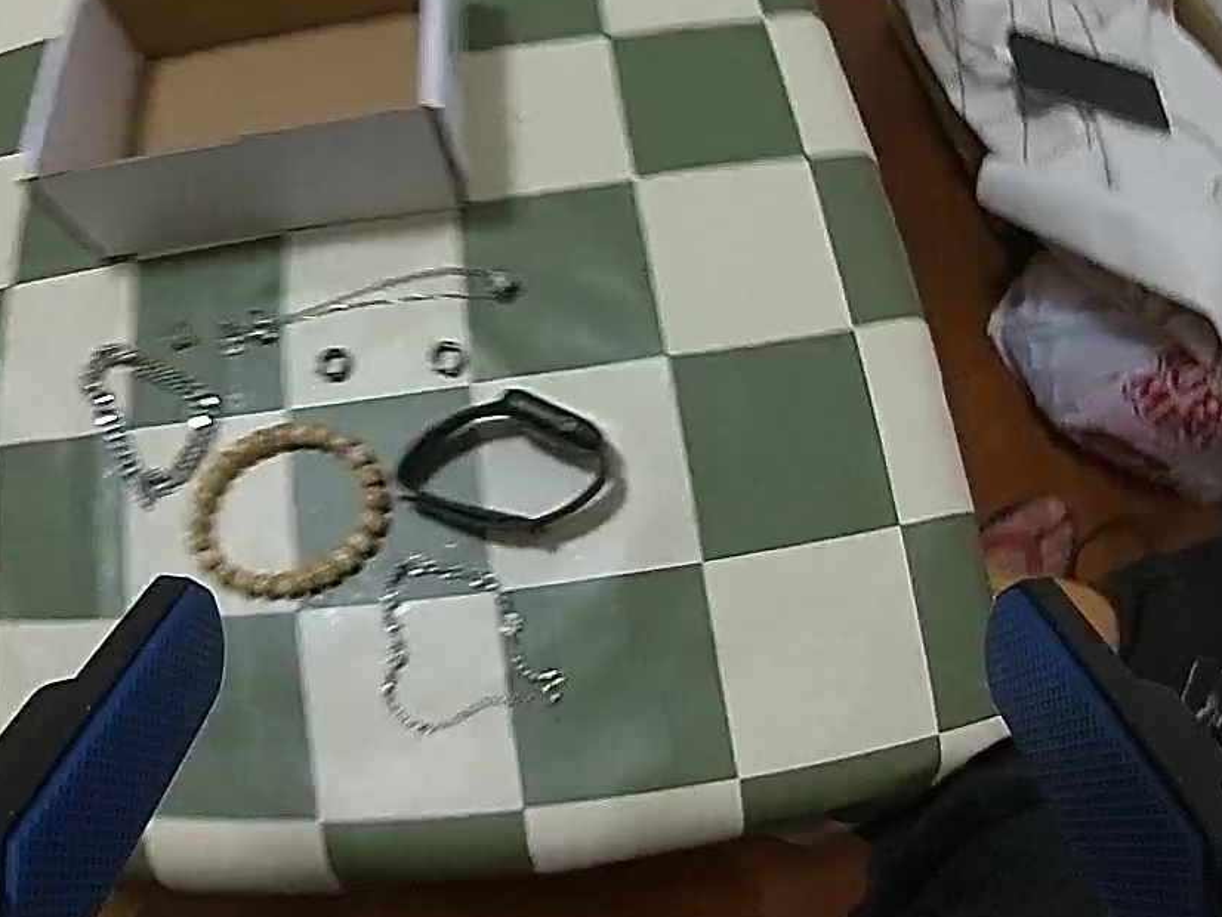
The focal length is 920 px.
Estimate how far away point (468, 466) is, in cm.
34.7
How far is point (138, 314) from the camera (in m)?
0.38
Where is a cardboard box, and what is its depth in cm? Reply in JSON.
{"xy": [261, 82], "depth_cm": 41.7}
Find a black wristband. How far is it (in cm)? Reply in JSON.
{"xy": [540, 423], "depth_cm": 34.2}
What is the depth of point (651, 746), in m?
0.31
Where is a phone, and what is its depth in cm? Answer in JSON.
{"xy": [1051, 68], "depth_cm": 68.1}
